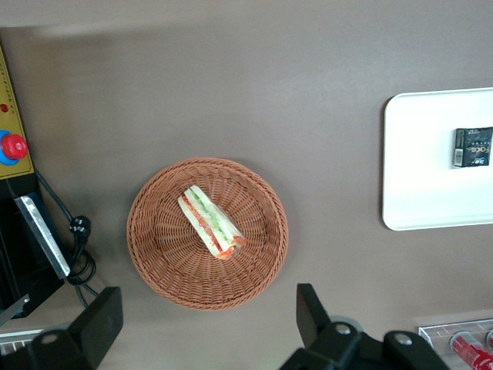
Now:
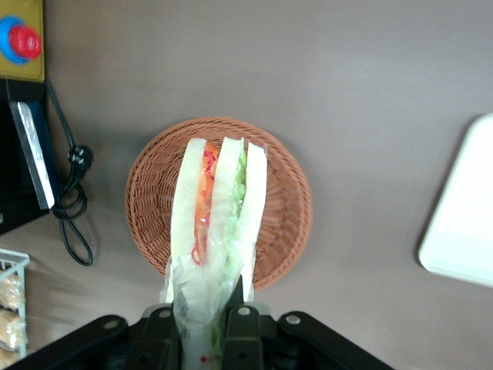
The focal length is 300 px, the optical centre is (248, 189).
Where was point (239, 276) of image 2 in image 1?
moved
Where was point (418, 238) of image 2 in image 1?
[378, 207]
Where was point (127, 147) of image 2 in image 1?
[118, 206]
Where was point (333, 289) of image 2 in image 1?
[326, 271]
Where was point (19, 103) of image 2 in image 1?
[21, 196]
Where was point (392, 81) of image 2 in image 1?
[314, 91]
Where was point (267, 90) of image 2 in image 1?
[220, 126]
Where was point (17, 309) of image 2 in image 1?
out of view
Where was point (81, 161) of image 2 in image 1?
[82, 229]
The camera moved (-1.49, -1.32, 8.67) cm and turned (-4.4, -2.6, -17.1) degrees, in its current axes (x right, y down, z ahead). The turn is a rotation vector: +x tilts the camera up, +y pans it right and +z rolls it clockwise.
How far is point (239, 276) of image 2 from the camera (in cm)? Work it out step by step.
In image 1: it moved, so can't triangulate
Depth ≈ 13.0 cm
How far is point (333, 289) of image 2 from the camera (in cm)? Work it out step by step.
In image 1: (326, 271)
Lens distortion: small
Without the rotation = (326, 271) rotated by (4.4, 2.6, 17.1) degrees = (315, 269)
Disparity in y = 269 - 289 = -20 px
Pixels from centre = 269 - 189 = 80 px
Depth = (focal length · move down - pixels from centre · move ahead) / disparity = (300 · (-1.32) - 80 · 8.67) / (-20) = (-396 - 693.6) / (-20) = -1089.6 / (-20) = 54.5 cm
